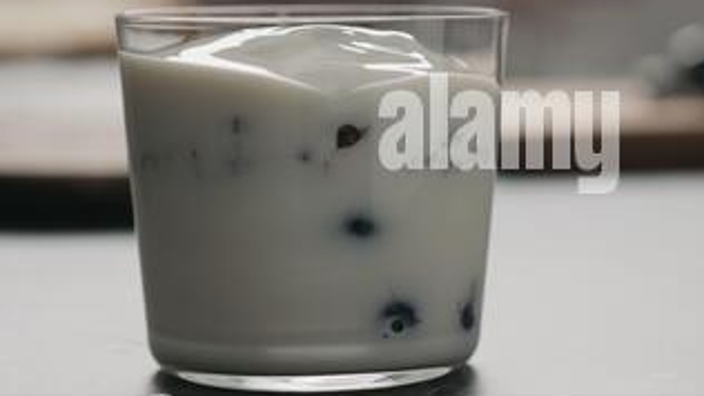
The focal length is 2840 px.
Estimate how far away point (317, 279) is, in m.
0.58
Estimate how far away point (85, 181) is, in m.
0.91
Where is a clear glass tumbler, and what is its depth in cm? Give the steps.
Location: (308, 190)
Edge pixels: (277, 7), (339, 385)
Apparent span = sqrt((339 - 277)^2 + (385 - 7)^2) = 383 px
Physical span ≈ 7.9 cm
Distance = focal length * physical span / apparent span = 2840 * 7.9 / 383 = 58.6 cm
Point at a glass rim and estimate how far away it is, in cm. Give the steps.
Location: (304, 14)
Edge pixels: (116, 14), (504, 14)
Apparent span = 504 - 116 = 388 px
Physical span ≈ 8.6 cm
Distance = focal length * physical span / apparent span = 2840 * 8.6 / 388 = 62.9 cm
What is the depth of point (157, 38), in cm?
59.1
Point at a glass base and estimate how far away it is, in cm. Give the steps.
Location: (315, 381)
Edge pixels: (170, 372), (453, 368)
Apparent span = sqrt((453 - 170)^2 + (372 - 368)^2) = 283 px
Physical span ≈ 5.8 cm
Distance = focal length * physical span / apparent span = 2840 * 5.8 / 283 = 58.2 cm
